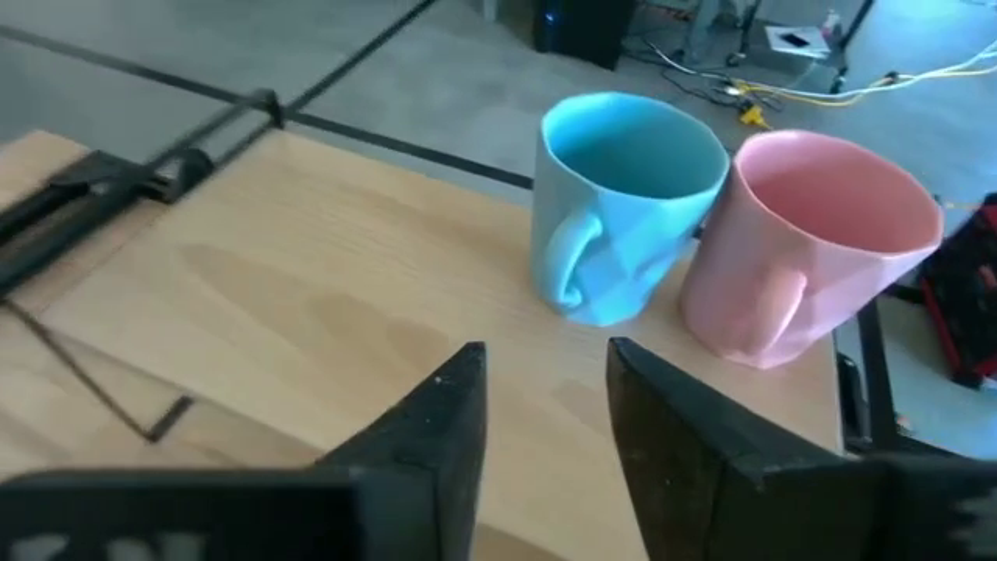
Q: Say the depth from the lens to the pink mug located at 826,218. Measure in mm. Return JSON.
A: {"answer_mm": 257}
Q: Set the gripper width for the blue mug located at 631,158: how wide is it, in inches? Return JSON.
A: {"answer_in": 3.1}
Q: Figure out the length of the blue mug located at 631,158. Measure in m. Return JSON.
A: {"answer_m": 0.122}
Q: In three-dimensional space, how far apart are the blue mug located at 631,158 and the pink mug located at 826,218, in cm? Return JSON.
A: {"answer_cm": 10.3}
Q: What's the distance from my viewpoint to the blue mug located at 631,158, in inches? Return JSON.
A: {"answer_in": 10.9}
